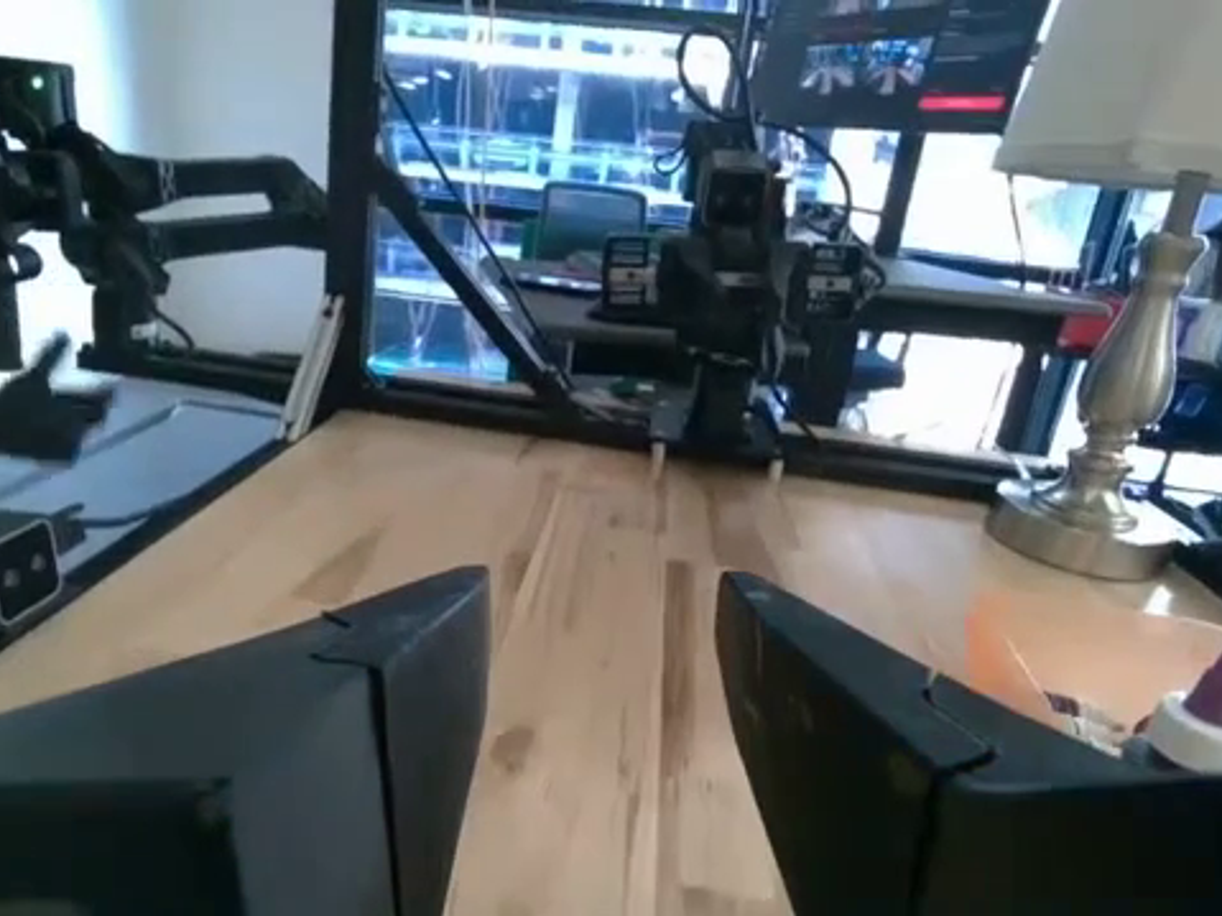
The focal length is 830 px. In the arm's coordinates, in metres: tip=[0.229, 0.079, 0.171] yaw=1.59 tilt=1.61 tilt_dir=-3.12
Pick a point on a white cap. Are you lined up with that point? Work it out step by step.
White cap: pixel (1210, 748)
Spot straight below the gripper: below the image
Offset right in the image ≈ 0.215 m
Offset up in the image ≈ 0.126 m
Image right, in the arm's axes = (cos(yaw), sin(yaw)) = (cos(1.59), sin(1.59)) = (-0.019, 1.000)
Image up, in the arm's axes = (-sin(yaw), cos(yaw)) = (-1.000, -0.019)
Move = offset right × image right + offset up × image up = 0.215 × (-0.019, 1.000) + 0.126 × (-1.000, -0.019) = (-0.130, 0.213) m
Target = tip + move = (0.229, 0.079) + (-0.130, 0.213) = (0.099, 0.292) m
Length of the move = √((-0.130)² + 0.213²) = 0.250 m
Lined up (within 0.02 m)? 0.250 ≥ 0.02, so no
